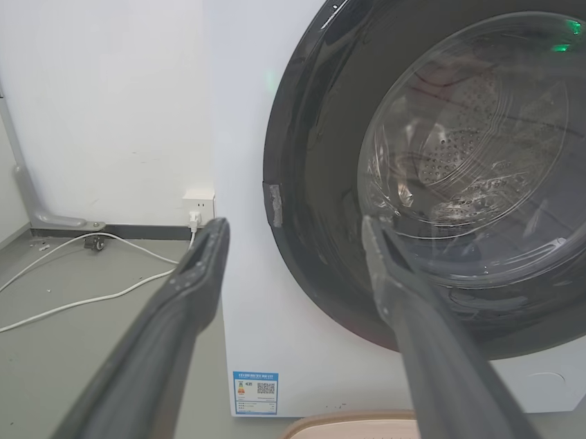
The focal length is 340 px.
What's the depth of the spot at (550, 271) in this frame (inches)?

15.9 in.

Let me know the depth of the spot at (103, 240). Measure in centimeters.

111.7 cm.

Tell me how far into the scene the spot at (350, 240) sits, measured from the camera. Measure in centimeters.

37.6 cm.

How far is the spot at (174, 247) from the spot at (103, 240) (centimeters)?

22.9 cm.

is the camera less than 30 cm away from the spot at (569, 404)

No.

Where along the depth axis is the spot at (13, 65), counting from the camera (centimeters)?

85.6 cm.

